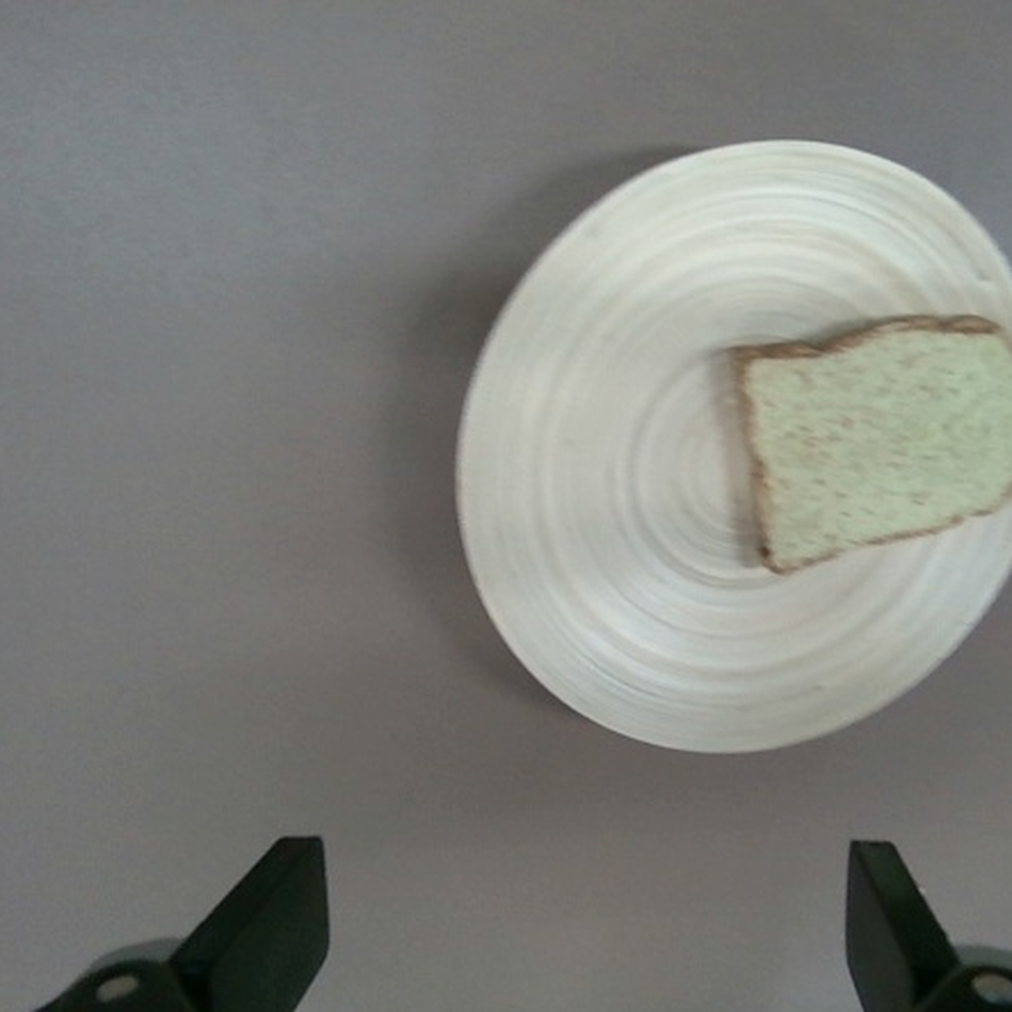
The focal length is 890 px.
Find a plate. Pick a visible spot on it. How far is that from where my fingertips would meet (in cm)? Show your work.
Where the fingertips would meet: pixel (586, 892), depth ≈ 16.4 cm
Plate: pixel (606, 519), depth ≈ 44.6 cm
Forward = object depth − fingertip depth = 44.6 − 16.4 = 28.2 cm
Right of the fingertips ≈ -0.8 cm
Down from the fingertips ≈ -8.2 cm
Total distance = √(forward² + right² + down²) = √(28.2² + (-0.8)² + (-8.2)²) = 29.4 cm
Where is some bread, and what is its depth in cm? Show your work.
Pixel: (892, 432)
Opposite edges: (872, 328), (910, 534)
Size in the image = √((910 − 872)² + (534 − 328)²) = 209 px
True size ≈ 10.8 cm
Depth = focal length × true size / size in the image = 890 × 10.8 / 209 = 46.0 cm
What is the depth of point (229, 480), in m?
0.41
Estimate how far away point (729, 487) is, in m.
0.46
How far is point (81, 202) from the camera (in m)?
0.36
